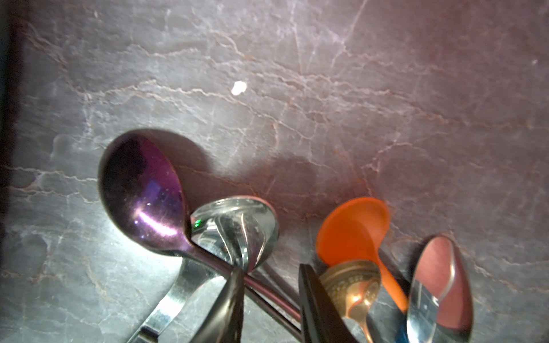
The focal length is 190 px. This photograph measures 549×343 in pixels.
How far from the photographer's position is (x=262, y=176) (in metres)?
0.102

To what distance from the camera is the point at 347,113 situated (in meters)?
0.099

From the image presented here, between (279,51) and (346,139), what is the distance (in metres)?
0.052

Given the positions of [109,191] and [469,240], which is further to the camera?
[469,240]

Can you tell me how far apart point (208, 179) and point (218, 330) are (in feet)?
0.197

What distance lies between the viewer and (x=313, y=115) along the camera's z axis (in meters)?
0.098

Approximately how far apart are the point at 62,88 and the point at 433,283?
21.3cm

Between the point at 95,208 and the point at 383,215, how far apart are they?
0.495 feet

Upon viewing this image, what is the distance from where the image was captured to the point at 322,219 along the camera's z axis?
0.358 ft

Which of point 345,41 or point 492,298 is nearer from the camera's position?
point 345,41

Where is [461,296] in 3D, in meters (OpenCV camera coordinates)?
(0.112, 0.070, 0.113)

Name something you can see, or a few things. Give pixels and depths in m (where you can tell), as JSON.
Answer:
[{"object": "purple spoon", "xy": [142, 193], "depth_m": 0.086}, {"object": "orange spoon", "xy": [353, 229], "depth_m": 0.104}, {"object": "mirror-bowled spoon", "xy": [439, 282]}, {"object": "silver spoon", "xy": [238, 229], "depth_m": 0.095}, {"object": "bronze spoon", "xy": [353, 285], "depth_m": 0.096}]

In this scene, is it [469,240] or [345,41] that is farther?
[469,240]

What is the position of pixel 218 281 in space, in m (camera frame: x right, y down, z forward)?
(-0.030, 0.061, 0.111)

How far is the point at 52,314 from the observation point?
4.29 inches

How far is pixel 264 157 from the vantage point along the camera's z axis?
0.328 ft

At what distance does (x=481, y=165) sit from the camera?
10.9cm

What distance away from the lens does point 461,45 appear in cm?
9.6
